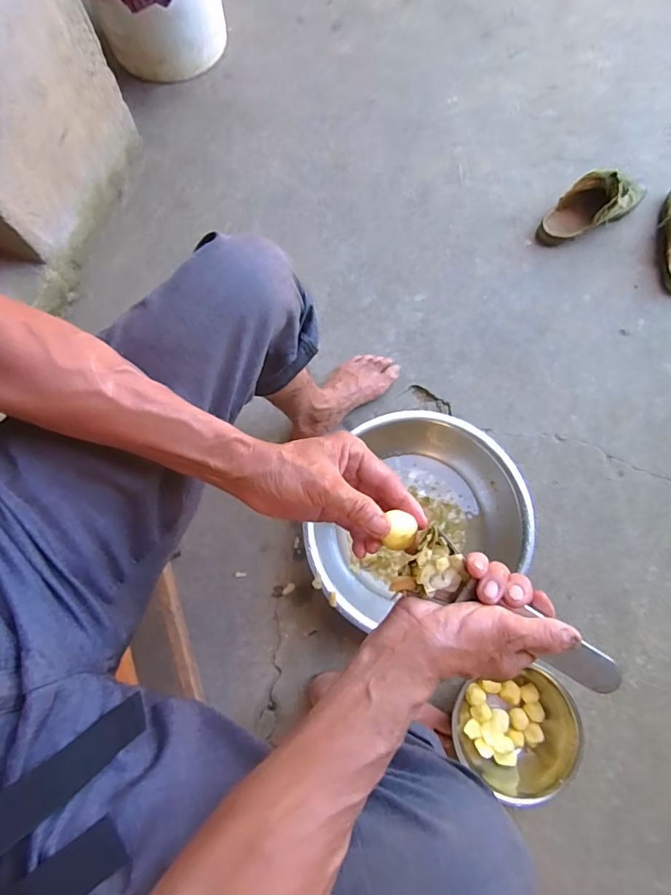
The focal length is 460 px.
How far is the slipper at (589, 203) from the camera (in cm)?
92.1
